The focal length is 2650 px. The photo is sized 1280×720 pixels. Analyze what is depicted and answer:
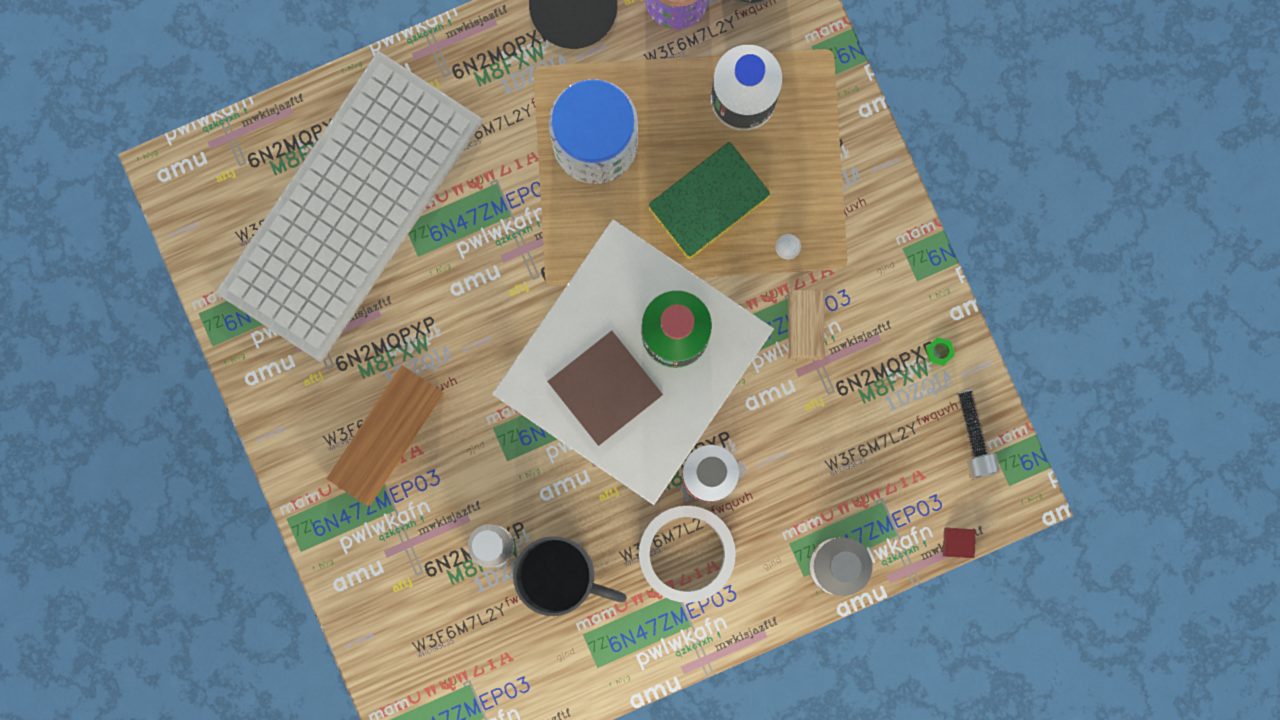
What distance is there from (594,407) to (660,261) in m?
0.15

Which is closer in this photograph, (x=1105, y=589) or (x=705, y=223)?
(x=705, y=223)

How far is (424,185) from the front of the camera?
2718 mm

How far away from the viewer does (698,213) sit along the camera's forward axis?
2.70 metres

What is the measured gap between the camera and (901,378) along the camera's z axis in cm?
272.0

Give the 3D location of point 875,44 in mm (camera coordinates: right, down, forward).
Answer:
(299, -400, 3354)

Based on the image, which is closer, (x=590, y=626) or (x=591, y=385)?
(x=591, y=385)

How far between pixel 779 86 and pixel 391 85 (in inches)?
16.06

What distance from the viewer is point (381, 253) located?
2.71 m

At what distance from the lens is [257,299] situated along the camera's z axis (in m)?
2.71

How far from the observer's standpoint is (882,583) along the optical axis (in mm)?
2705

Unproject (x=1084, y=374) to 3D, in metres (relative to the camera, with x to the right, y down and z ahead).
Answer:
(0.558, 0.018, 3.323)

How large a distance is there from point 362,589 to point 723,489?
1.285ft

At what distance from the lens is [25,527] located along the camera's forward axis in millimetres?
3310

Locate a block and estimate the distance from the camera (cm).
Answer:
(385, 435), 267.2 cm

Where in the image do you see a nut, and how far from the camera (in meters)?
[948, 347], 2.709 meters

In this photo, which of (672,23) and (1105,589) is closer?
(672,23)

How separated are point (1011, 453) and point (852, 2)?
33.61 inches

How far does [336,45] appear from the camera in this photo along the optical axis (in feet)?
11.01
